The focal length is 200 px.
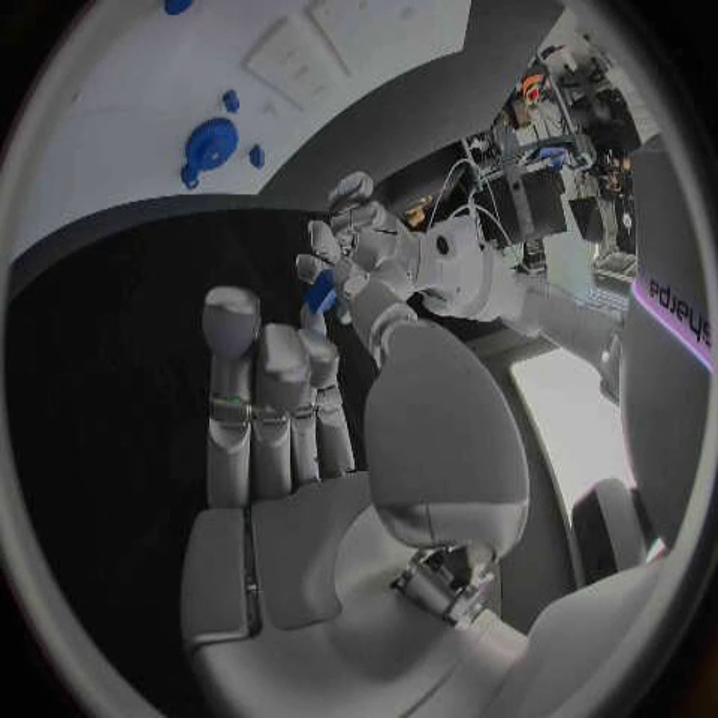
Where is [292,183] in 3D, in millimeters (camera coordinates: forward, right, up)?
(340, -126, 286)

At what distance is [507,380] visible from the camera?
1734mm

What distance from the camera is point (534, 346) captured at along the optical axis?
5.603 feet

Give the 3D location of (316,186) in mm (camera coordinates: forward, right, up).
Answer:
(409, -90, 329)

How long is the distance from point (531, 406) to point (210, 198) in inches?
85.73

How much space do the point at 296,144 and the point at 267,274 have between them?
62.3 centimetres

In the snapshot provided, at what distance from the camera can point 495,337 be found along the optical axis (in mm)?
2268

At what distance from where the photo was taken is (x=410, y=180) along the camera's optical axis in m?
1.117

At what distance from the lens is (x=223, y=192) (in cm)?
23.1

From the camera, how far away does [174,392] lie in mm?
411

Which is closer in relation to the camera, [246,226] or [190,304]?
[190,304]

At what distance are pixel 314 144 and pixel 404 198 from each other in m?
1.191

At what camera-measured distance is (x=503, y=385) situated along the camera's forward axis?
68.49 inches

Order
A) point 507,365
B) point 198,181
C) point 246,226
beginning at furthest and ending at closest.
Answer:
point 507,365, point 246,226, point 198,181

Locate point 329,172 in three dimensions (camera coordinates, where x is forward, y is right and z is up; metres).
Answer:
(0.377, -0.055, 0.334)

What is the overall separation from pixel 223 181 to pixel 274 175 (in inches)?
3.91

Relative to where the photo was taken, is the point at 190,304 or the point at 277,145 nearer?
the point at 277,145

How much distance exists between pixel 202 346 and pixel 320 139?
1.810ft

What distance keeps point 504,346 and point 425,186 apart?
184.9 cm

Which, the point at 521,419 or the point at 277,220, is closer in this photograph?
the point at 277,220

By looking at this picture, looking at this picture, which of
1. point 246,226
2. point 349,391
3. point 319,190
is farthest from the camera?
point 349,391

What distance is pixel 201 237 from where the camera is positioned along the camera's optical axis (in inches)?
20.60

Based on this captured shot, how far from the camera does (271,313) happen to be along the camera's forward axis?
31.14 inches
